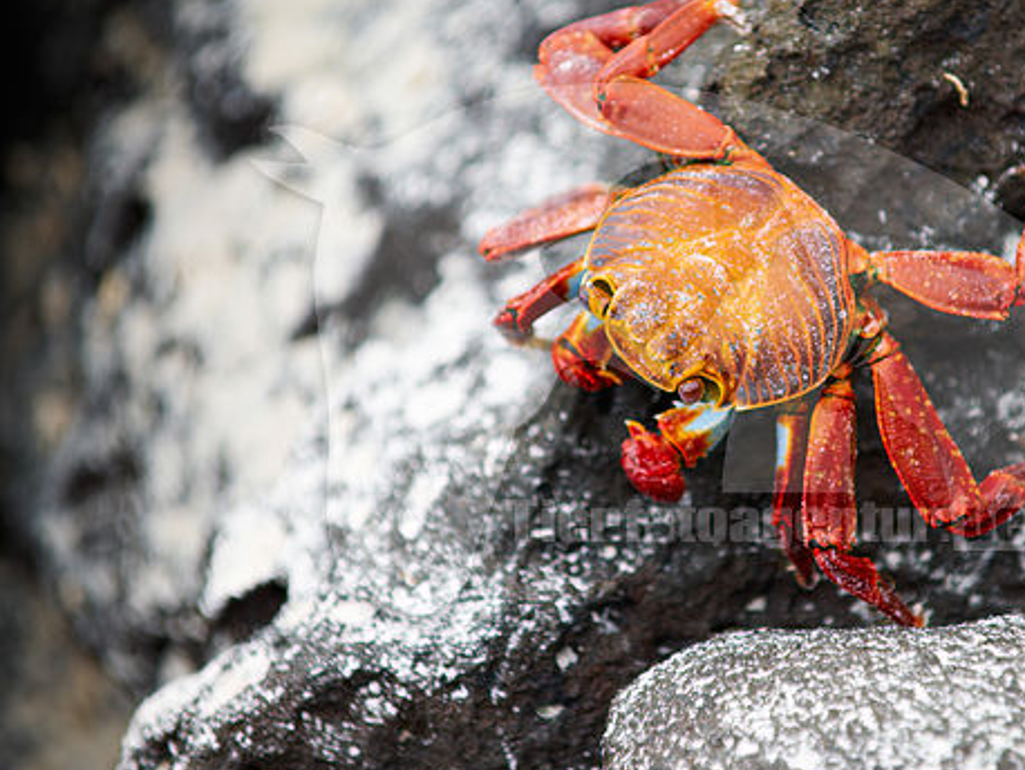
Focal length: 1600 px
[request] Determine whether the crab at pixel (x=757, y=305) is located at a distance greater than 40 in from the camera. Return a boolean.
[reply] False
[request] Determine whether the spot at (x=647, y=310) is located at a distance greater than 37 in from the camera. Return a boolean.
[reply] False
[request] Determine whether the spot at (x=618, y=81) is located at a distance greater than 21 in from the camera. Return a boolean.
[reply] False
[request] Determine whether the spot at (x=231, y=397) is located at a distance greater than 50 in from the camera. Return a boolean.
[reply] False
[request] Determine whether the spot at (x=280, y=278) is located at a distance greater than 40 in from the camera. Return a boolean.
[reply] False
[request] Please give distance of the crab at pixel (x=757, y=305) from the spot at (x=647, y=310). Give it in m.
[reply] 0.026 m
